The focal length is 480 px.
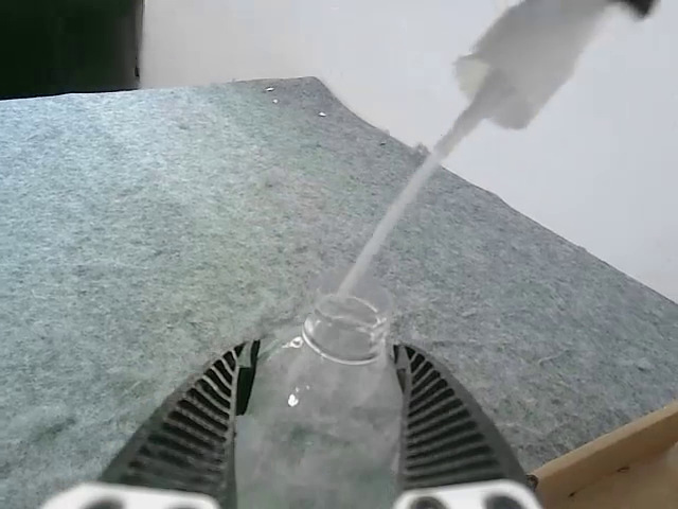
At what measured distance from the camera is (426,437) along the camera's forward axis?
0.094 meters

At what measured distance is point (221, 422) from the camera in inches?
3.78

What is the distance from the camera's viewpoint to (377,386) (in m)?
0.123

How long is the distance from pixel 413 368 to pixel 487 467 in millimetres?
35

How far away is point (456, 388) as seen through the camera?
0.103 metres

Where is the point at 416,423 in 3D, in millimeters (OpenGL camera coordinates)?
(14, -34, -98)

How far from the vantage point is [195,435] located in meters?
0.091

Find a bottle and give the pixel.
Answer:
(329, 424)

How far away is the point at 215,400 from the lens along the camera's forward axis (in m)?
0.100

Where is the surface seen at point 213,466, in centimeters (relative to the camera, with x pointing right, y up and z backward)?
(-2.4, -3.8, -8.6)

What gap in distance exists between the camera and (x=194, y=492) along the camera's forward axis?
80 millimetres

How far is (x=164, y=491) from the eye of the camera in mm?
76
